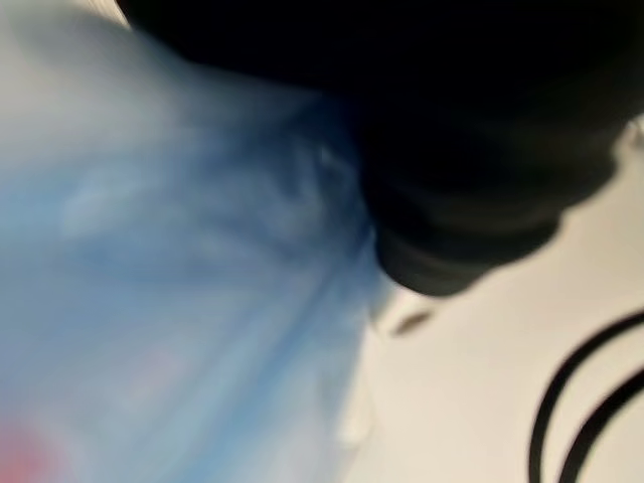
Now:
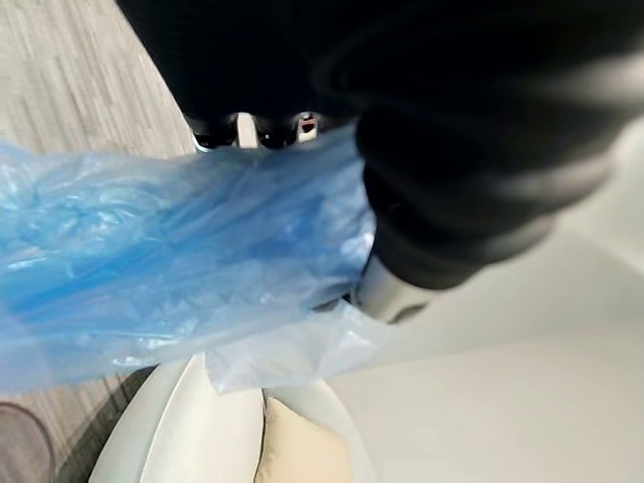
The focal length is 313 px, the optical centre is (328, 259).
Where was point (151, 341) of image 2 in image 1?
moved
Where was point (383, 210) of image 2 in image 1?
on the gripper
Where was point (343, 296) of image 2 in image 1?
moved
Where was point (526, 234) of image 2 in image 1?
on the gripper
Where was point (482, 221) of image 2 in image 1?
on the gripper
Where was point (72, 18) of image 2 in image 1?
out of view
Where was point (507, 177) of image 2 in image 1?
on the gripper
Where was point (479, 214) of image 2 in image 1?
on the gripper
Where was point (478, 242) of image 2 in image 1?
on the gripper
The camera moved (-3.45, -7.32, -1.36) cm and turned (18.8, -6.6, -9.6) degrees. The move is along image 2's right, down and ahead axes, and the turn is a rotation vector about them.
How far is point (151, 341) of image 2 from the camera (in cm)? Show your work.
In image 1: it moved, so can't triangulate
Estimated depth ≈ 10.2 cm
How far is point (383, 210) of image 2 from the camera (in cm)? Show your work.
In image 1: it moves with the camera, so can't triangulate
Estimated depth ≈ 7.0 cm
